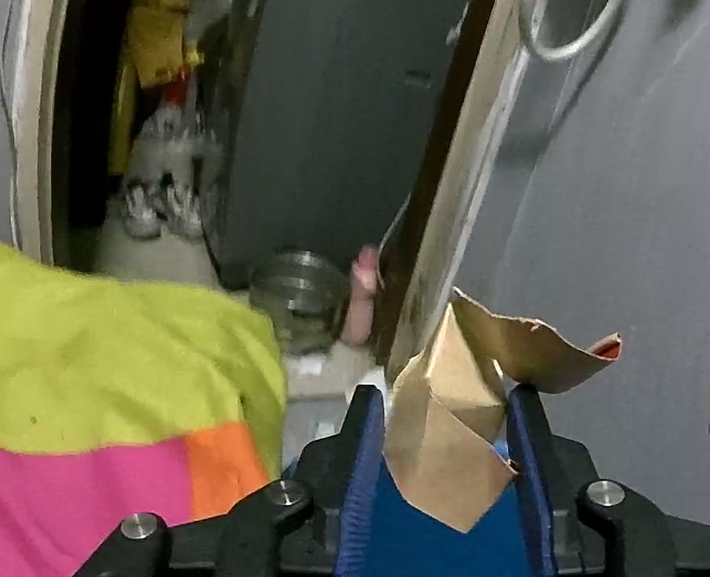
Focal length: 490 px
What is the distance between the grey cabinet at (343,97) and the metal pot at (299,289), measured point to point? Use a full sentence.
A straight line from the grey cabinet at (343,97) to the metal pot at (299,289) would be 17.0 in long.

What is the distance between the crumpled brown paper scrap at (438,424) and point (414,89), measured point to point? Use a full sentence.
A straight line from the crumpled brown paper scrap at (438,424) to point (414,89) would be 42.7 in long.

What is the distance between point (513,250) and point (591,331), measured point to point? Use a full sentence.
A straight line from point (513,250) to point (591,331) would be 9.5 in long.

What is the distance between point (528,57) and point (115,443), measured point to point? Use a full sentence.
A straight line from point (528,57) to point (115,443) would be 30.6 in long.

